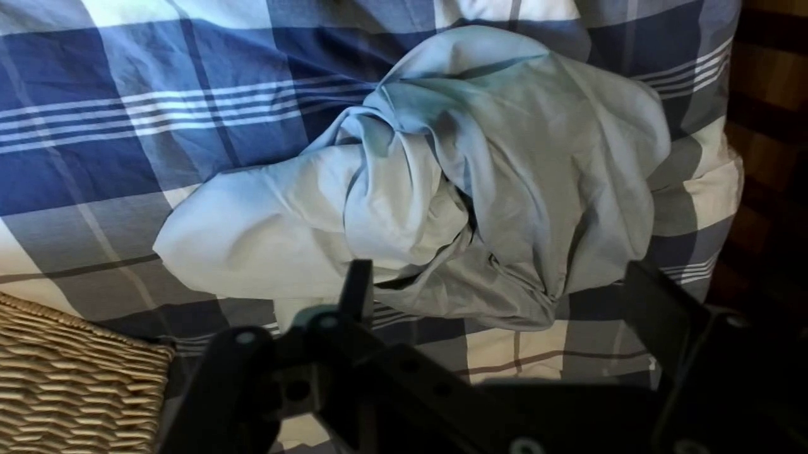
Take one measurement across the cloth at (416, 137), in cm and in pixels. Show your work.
Physical size ≈ 27.6 cm
Endpoints: (401, 310), (426, 40)
Size in pixels = √((426 − 401)² + (310 − 40)²) = 271 px
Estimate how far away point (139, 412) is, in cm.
51.6
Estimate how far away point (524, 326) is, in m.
0.570
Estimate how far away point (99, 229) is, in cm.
48.2
